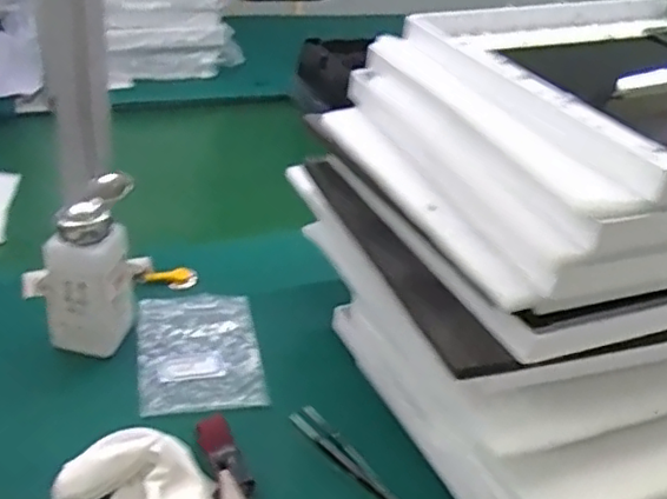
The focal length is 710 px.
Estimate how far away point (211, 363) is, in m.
0.58
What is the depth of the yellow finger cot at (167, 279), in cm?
66.6
